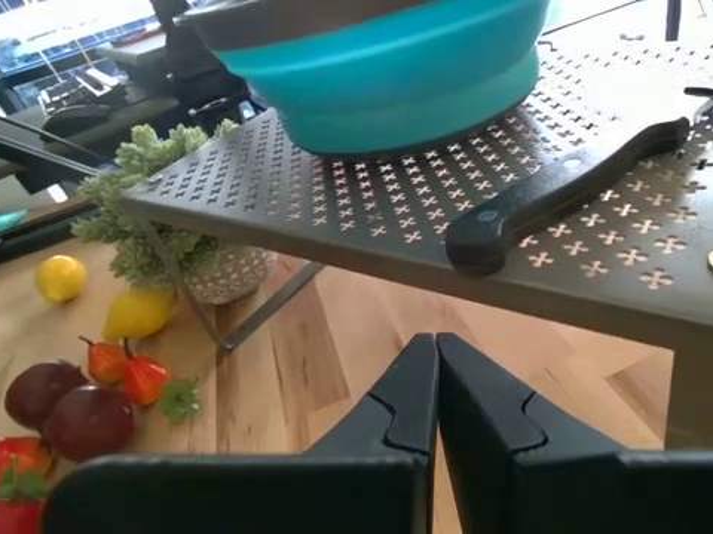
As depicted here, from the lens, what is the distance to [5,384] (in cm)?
42.6

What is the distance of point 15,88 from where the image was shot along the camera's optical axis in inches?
125.40

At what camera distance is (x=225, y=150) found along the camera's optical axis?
31.8 centimetres

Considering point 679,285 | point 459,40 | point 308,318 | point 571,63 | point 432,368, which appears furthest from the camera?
point 308,318

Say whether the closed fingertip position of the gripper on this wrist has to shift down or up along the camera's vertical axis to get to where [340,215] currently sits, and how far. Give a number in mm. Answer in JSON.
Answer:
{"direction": "up", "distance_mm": 40}

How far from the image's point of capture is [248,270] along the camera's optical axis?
397 millimetres

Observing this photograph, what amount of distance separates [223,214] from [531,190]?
147mm

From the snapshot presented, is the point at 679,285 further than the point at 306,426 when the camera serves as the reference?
No

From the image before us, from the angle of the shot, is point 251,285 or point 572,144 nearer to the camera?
point 572,144

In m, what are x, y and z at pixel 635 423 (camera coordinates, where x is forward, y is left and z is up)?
(0.230, -0.140, -0.079)

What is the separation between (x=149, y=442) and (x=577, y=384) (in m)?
0.27

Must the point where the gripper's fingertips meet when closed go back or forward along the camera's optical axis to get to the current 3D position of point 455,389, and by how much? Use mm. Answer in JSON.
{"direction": "back", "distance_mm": 26}

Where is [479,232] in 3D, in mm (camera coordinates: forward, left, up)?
(143, -37, 11)

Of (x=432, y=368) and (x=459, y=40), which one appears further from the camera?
(x=459, y=40)

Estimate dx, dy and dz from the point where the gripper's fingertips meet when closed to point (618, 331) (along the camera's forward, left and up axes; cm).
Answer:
(1.5, -5.1, 0.1)

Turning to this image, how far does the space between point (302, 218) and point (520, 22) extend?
119 millimetres

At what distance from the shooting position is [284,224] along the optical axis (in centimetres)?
21.1

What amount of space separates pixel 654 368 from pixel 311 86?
228 mm

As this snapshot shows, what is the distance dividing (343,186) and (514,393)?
166 millimetres

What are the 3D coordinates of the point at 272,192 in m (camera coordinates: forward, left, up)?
(0.244, 0.041, 0.037)

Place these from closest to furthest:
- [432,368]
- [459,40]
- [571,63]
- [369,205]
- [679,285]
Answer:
[432,368] < [679,285] < [459,40] < [369,205] < [571,63]

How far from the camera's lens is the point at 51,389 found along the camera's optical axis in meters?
0.34

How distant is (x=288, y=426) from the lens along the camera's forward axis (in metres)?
0.30

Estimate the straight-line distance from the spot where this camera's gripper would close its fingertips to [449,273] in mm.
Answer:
50

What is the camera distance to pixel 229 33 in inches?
7.29

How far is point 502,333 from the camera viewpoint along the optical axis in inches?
11.98
